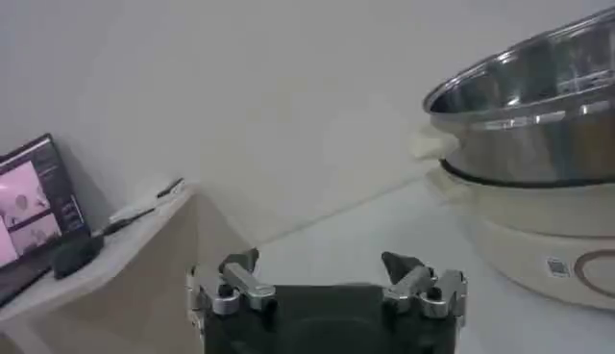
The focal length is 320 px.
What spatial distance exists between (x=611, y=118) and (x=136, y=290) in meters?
0.99

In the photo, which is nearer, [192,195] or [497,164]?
[497,164]

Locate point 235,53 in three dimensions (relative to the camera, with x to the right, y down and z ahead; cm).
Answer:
(-14.3, -25.5, 65.1)

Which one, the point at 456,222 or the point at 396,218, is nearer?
the point at 456,222

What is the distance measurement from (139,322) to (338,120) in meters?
0.79

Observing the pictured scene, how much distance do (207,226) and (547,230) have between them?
0.69 metres

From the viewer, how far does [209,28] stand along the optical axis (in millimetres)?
638

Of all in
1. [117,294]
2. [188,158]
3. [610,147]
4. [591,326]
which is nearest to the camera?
[610,147]

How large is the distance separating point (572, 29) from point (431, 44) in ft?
0.83

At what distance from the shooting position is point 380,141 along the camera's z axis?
27.40 inches

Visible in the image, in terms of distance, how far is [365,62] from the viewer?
25.33 inches

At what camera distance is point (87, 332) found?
2.994ft

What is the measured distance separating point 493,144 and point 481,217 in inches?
4.39

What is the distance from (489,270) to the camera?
0.41 meters

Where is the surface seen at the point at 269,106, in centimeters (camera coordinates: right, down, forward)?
(-7.7, -15.3, 68.4)

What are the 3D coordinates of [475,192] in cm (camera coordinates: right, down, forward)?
(18.3, 1.7, 33.9)

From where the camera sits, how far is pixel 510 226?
1.083 feet

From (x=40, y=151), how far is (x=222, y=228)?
0.45m

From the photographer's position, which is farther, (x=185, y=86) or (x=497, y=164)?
(x=185, y=86)

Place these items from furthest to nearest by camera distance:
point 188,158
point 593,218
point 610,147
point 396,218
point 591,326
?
point 188,158 → point 396,218 → point 591,326 → point 593,218 → point 610,147

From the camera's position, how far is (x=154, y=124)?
711 millimetres

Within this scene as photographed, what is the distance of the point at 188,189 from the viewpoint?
0.73 m

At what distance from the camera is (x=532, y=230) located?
311mm
